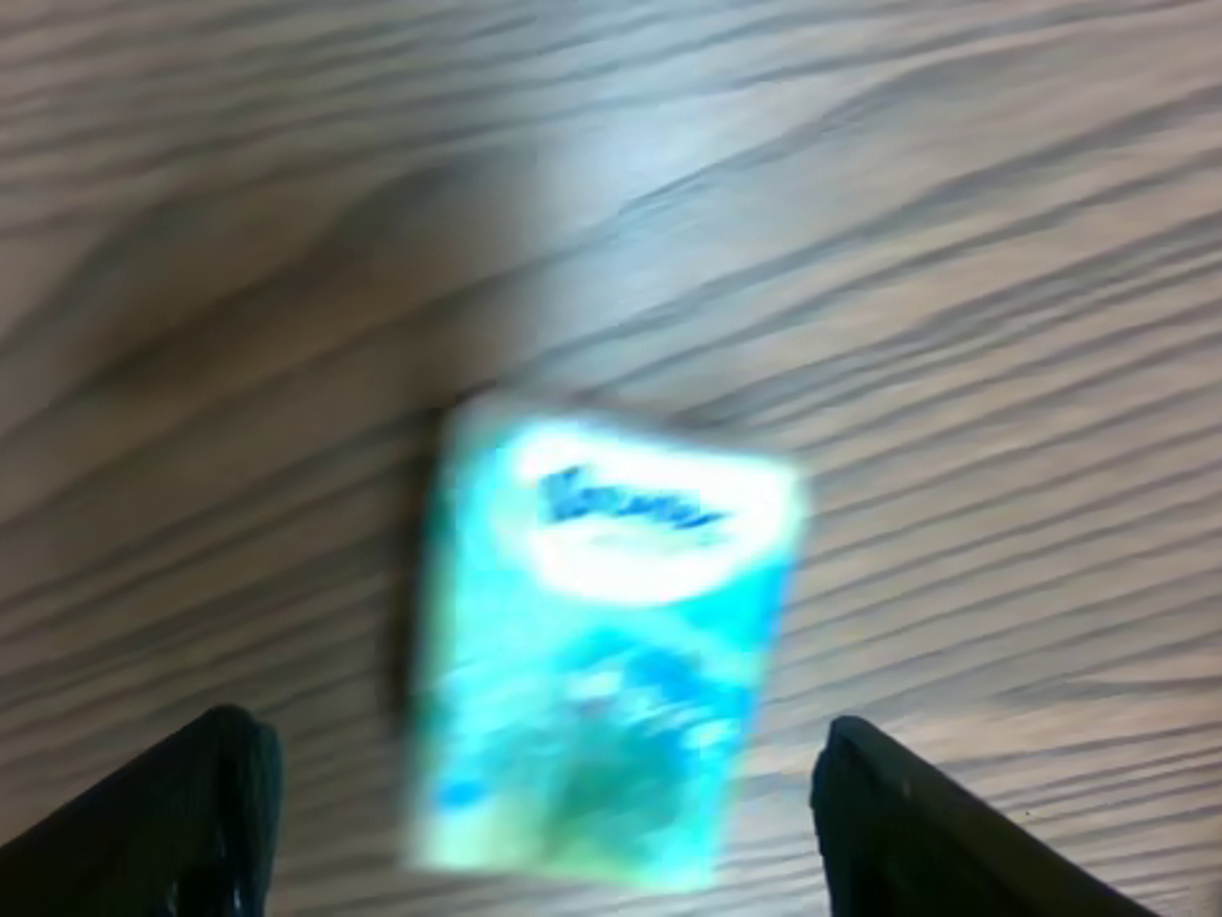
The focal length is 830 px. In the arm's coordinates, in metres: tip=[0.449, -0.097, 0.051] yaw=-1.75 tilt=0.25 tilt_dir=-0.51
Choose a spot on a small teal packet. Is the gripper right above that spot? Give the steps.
Small teal packet: pixel (599, 635)
Spot straight below the gripper: (518, 647)
Error right in the picture ≈ 0.012 m
Error up in the picture ≈ 0.002 m
Picture right, in the arm's axes = (cos(yaw), sin(yaw)) = (cos(-1.75), sin(-1.75)) = (-0.178, -0.984)
Picture up, in the arm's axes = (-sin(yaw), cos(yaw)) = (0.984, -0.178)
Move = error right * picture right + error up * picture up = 0.012 * (-0.178, -0.984) + 0.002 * (0.984, -0.178) = (0.000, -0.012) m
New position = tip + move = (0.449, -0.097) + (0.000, -0.012) = (0.449, -0.109) m
Distance to move = sqrt(0.000^2 + (-0.012)^2) = 0.012 m
Lined up (within 0.02 m)? 0.012 < 0.02, so yes
